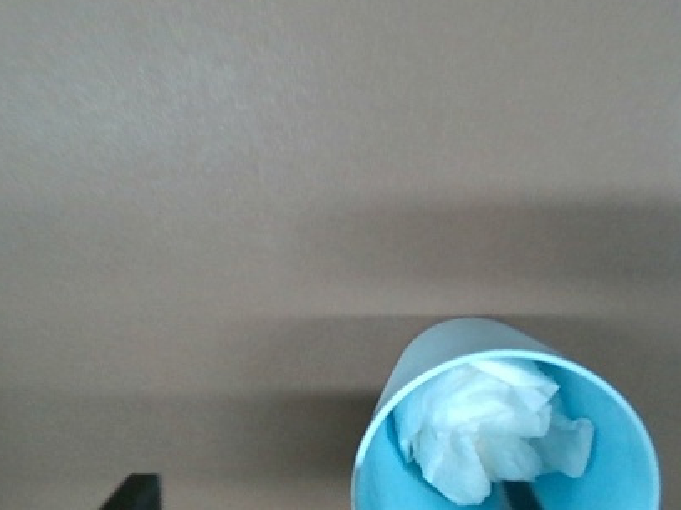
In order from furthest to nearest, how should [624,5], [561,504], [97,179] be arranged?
[97,179] > [624,5] > [561,504]

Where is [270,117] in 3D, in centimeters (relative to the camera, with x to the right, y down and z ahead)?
(-2.5, -4.9, 23.4)

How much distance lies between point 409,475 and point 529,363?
58 mm

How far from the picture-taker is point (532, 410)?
20.3 centimetres

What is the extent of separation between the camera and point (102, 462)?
25.7cm

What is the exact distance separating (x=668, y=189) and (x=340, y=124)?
4.69 inches

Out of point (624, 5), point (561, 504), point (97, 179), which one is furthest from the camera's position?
point (97, 179)

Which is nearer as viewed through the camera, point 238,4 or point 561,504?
point 561,504

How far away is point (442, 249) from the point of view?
0.235 metres

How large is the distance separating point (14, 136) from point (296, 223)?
108 mm

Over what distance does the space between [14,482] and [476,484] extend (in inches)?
7.23

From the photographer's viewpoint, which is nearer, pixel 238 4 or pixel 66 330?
pixel 238 4

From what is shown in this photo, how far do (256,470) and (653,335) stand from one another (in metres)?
0.159

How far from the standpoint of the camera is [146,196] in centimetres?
24.2

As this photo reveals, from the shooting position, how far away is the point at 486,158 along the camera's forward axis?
9.06 inches

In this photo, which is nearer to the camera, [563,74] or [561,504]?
[561,504]

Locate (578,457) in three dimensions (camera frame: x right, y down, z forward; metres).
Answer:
(0.074, 0.063, 0.195)

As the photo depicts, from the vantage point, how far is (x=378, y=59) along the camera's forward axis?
9.00 inches

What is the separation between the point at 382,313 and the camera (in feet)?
0.788

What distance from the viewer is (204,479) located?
0.255 metres

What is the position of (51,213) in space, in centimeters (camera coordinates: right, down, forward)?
(-10.7, -1.5, 24.5)

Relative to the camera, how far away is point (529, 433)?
20.7 centimetres
